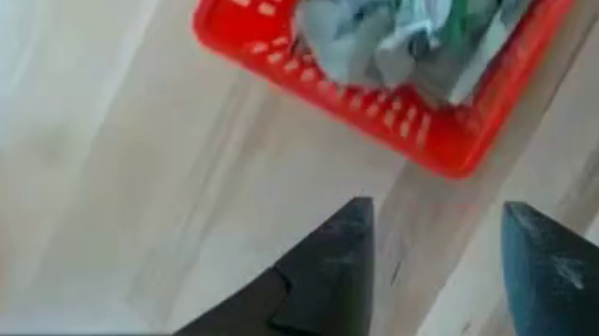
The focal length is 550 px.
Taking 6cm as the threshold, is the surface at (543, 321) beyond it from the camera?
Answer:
Yes.
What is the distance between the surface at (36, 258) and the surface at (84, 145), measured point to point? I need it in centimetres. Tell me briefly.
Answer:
Somewhere around 6.3cm.
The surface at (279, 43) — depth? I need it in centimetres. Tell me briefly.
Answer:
Somewhere near 21.3cm.
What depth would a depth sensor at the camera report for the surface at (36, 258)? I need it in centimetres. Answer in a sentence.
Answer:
I'd say 30.0cm.
